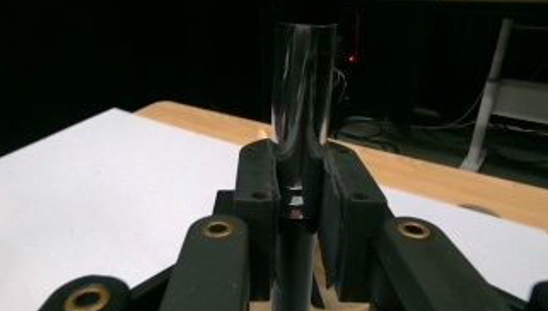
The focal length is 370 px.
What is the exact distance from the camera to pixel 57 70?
1134 mm

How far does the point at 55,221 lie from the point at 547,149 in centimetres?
197.6

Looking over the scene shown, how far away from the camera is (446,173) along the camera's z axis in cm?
42.3

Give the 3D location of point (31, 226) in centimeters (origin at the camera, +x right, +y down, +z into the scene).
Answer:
(-24.2, 7.1, 35.9)

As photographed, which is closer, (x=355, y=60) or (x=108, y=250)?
(x=108, y=250)

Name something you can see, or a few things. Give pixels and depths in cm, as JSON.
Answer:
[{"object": "shiny dark pen barrel", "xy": [304, 99], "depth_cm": 8.6}]

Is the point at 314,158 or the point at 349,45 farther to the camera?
the point at 349,45

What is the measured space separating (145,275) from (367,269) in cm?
26.0

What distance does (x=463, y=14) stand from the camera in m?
0.90

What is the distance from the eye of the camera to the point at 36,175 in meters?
0.45

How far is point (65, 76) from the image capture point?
1159mm

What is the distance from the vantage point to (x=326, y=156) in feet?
0.31

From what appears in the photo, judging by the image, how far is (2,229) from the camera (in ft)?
1.17

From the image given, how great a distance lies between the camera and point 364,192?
7.8cm

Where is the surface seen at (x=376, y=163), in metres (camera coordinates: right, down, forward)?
(0.123, 0.009, 0.450)

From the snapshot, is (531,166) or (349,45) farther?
(349,45)

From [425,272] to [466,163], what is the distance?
1.72m

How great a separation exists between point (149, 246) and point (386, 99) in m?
1.75
